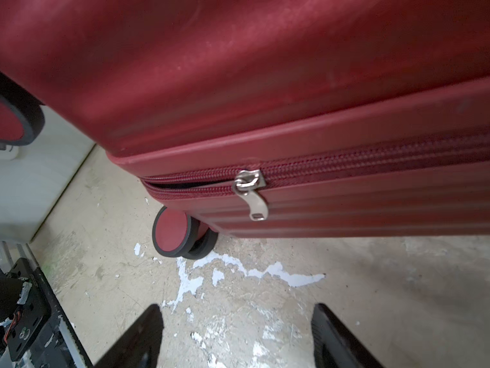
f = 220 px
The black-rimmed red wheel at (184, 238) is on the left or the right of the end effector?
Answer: Left.
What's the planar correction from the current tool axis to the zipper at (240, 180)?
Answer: Right 0.2 centimetres / up 4.5 centimetres.
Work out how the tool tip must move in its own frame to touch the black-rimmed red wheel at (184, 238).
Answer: Left 4.8 centimetres / down 3.5 centimetres / forward 9.7 centimetres.
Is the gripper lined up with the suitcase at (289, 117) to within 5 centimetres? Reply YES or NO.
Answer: NO.
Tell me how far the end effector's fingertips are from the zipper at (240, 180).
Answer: Approx. 5.7 centimetres.
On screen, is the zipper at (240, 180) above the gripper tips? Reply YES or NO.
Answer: YES.
